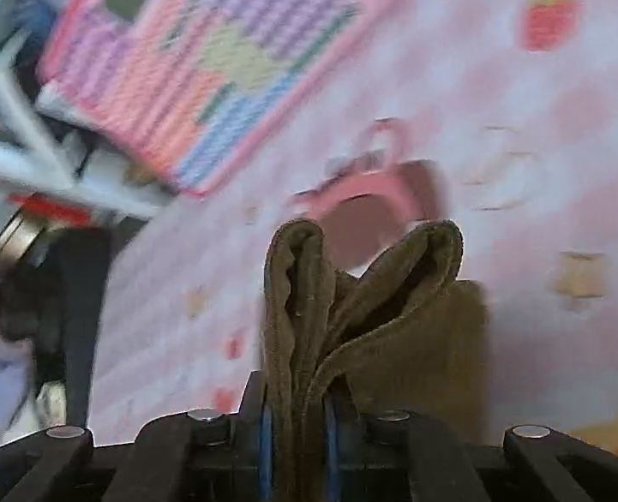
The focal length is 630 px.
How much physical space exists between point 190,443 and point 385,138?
330 mm

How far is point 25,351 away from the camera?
2.726 feet

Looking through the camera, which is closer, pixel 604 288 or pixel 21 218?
pixel 604 288

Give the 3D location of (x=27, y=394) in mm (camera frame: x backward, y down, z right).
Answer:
(-879, 218, -422)

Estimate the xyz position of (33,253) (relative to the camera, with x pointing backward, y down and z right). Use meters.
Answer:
(-0.981, 0.007, -0.451)

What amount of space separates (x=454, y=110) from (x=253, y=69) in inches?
8.26

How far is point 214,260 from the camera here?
22.58 inches

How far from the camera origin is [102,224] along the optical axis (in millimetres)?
946

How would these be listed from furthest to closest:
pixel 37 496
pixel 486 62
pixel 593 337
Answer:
1. pixel 486 62
2. pixel 593 337
3. pixel 37 496

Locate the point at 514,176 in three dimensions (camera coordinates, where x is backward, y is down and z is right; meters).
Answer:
(-0.296, -0.036, 0.099)

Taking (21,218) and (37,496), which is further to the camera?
(21,218)

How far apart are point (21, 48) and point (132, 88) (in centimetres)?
16.0

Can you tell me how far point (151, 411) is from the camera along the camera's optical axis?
0.617 meters

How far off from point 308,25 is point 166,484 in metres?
0.429

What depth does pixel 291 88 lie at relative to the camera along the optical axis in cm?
49.9

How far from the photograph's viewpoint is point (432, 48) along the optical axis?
377 millimetres

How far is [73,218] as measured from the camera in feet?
2.812

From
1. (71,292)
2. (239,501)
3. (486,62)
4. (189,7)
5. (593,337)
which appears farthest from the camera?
(71,292)

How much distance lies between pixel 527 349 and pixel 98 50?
45.7cm

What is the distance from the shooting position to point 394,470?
0.090 meters

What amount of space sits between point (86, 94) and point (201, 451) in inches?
22.14

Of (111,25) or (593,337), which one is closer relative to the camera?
(593,337)

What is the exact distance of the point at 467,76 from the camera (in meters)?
0.342
